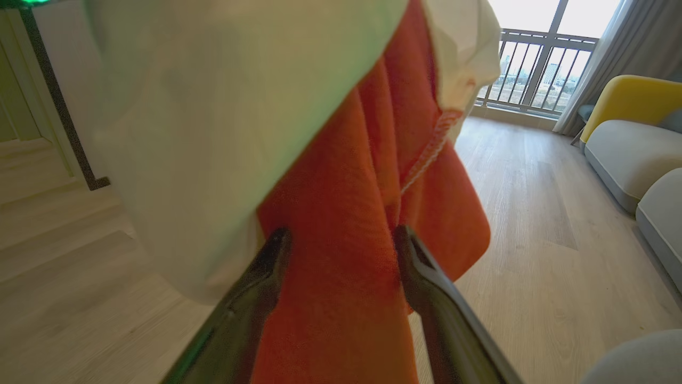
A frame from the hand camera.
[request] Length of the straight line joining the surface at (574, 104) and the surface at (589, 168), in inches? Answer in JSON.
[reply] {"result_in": 48.2}
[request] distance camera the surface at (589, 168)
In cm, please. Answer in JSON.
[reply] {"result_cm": 187.4}
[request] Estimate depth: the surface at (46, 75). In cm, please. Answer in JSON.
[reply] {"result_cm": 95.5}
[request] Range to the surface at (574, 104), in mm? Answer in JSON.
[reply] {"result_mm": 2651}
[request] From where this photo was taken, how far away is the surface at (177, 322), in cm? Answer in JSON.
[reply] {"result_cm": 63.4}
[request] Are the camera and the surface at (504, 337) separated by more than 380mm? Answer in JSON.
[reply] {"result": true}
